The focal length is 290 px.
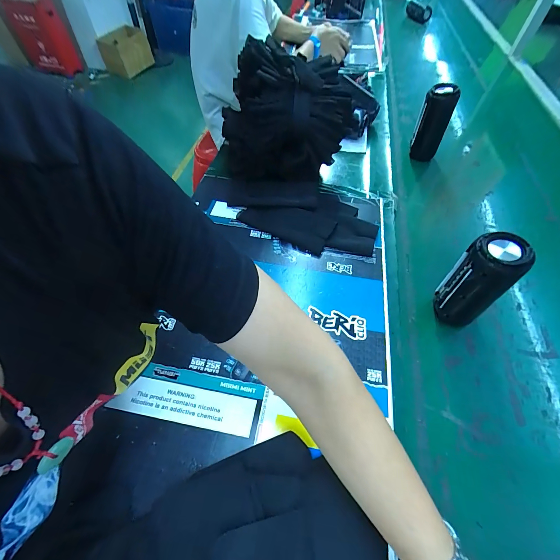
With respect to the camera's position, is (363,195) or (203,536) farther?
(363,195)

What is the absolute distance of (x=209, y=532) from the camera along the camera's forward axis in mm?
246

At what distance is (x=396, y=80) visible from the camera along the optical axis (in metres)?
0.83

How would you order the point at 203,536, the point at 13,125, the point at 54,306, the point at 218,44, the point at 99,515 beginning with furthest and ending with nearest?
the point at 218,44
the point at 99,515
the point at 203,536
the point at 54,306
the point at 13,125

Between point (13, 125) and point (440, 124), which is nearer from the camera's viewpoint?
point (13, 125)

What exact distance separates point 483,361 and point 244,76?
57.0cm

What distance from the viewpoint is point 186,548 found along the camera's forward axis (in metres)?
0.24

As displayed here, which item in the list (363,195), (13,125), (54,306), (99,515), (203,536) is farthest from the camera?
(363,195)

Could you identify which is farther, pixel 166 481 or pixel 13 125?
pixel 166 481

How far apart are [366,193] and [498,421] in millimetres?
427

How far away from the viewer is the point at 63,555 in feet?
0.85

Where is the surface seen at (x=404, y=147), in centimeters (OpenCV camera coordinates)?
(30.4, -32.6, 69.9)

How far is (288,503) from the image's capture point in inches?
10.38

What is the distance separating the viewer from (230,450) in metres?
0.32

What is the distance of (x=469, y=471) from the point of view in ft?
1.05

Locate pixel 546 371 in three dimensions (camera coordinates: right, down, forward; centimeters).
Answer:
(36.3, 12.4, 38.8)

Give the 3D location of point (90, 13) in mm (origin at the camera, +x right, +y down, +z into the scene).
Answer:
(-1088, -1529, 1638)

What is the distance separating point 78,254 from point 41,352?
8.3 cm

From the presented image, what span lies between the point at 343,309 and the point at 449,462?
0.710 feet

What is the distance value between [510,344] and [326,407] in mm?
333

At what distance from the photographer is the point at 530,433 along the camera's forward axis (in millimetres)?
345

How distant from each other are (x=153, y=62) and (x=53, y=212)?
7.020ft

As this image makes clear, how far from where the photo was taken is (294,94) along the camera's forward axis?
452mm
